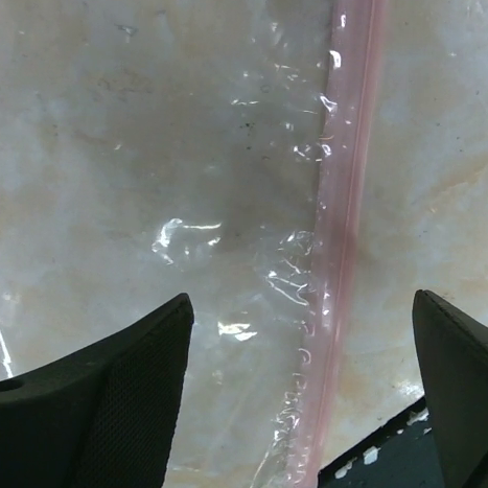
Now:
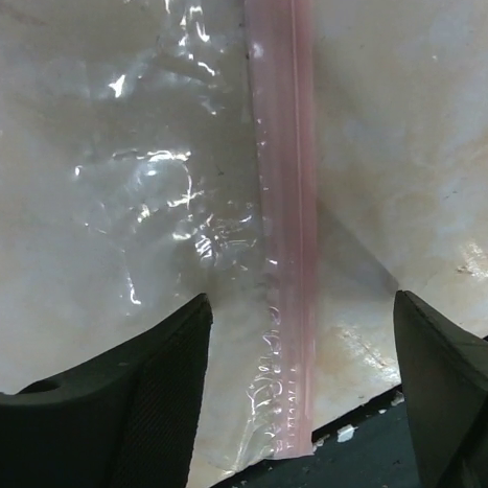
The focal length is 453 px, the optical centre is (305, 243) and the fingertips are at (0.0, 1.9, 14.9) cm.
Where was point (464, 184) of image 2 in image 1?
[431, 224]
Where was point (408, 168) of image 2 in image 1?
[384, 215]
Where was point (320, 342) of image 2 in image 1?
[341, 365]
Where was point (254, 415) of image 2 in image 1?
[275, 441]
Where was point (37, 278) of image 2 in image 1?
[103, 327]
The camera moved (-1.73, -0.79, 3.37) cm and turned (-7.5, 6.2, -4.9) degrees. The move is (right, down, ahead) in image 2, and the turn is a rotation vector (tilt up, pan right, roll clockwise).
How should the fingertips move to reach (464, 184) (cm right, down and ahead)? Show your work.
Same point in image 1: (431, 224)
Lens distortion: small
With the camera's turn undone = (431, 224) rotated by (7.5, -6.2, 4.9) degrees = (384, 174)
Parallax in x = 384 - 464 = -80 px
Pixels from centre = 384 - 305 = 79 px
Depth = (focal length × move right - pixels from centre × move ahead) / parallax = (453 × (-1.73) - 79 × 3.37) / (-80) = (-783.69 - 266.23) / (-80) = -1049.92 / (-80) = 13.1 cm
Right of the camera = (x - centre x) × depth / focal length = (464 - 305) × 13.1 / 453 = 4.6 cm
Down from the camera = (y - centre y) × depth / focal length = (184 - 243) × 13.1 / 453 = -1.7 cm
From the fingertips = (right, down, depth) - fingertips = (4.6, -1.7, 13.1) - (0.0, 1.9, 14.9) = (4.6, -3.6, -1.8) cm
Between the fingers? no
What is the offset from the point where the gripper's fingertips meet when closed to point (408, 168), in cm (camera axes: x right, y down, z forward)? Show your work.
Same point in image 1: (384, 215)
Lens distortion: small
With the camera's turn undone = (384, 215) rotated by (7.5, -6.2, 4.9) degrees = (340, 160)
Parallax in x = 340 - 408 = -68 px
Pixels from centre = 340 - 305 = 35 px
Depth = (focal length × move right - pixels from centre × move ahead) / parallax = (453 × (-1.73) - 35 × 3.37) / (-68) = (-783.69 - 117.95) / (-68) = -901.64 / (-68) = 13.3 cm
Right of the camera = (x - centre x) × depth / focal length = (408 - 305) × 13.3 / 453 = 3.0 cm
Down from the camera = (y - centre y) × depth / focal length = (168 - 243) × 13.3 / 453 = -2.2 cm
From the fingertips = (right, down, depth) - fingertips = (3.0, -2.2, 13.3) - (0.0, 1.9, 14.9) = (3.0, -4.1, -1.6) cm
Between the fingers? no
